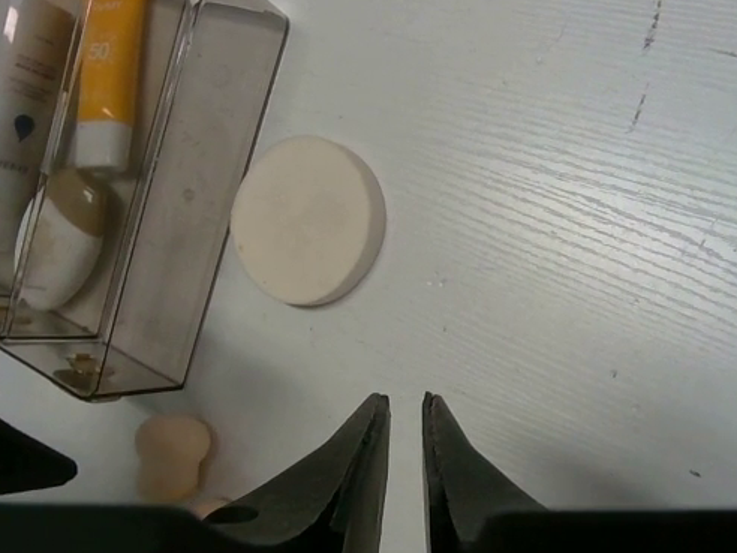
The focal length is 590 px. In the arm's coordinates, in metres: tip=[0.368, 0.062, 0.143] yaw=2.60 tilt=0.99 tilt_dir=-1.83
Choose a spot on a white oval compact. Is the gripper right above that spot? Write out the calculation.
White oval compact: at (307, 222)
Going straight down, the gripper lands at: (528, 391)
Error right in the picture ≈ -0.112 m
Error up in the picture ≈ 0.085 m
Picture right, in the arm's axes = (cos(yaw), sin(yaw)) = (cos(2.60), sin(2.60)) = (-0.857, 0.516)
Picture up, in the arm's axes = (-sin(yaw), cos(yaw)) = (-0.516, -0.857)
Move = error right × picture right + error up × picture up = -0.112 × (-0.857, 0.516) + 0.085 × (-0.516, -0.857) = (0.052, -0.131) m
Target = tip + move = (0.368, 0.062) + (0.052, -0.131) = (0.420, -0.069) m
Distance to move = √(0.052² + (-0.131)²) = 0.141 m
Lined up (within 0.02 m)? 0.141 ≥ 0.02, so no
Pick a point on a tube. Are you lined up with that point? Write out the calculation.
Tube: at (119, 3)
Going straight down, the gripper lands at: (528, 391)
Error right in the picture ≈ -0.245 m
Error up in the picture ≈ 0.229 m
Picture right, in the arm's axes = (cos(yaw), sin(yaw)) = (cos(2.60), sin(2.60)) = (-0.857, 0.516)
Picture up, in the arm's axes = (-sin(yaw), cos(yaw)) = (-0.516, -0.857)
Move = error right × picture right + error up × picture up = -0.245 × (-0.857, 0.516) + 0.229 × (-0.516, -0.857) = (0.092, -0.323) m
Target = tip + move = (0.368, 0.062) + (0.092, -0.323) = (0.460, -0.261) m
Distance to move = √(0.092² + (-0.323)²) = 0.336 m
Lined up (within 0.02 m)? 0.336 ≥ 0.02, so no
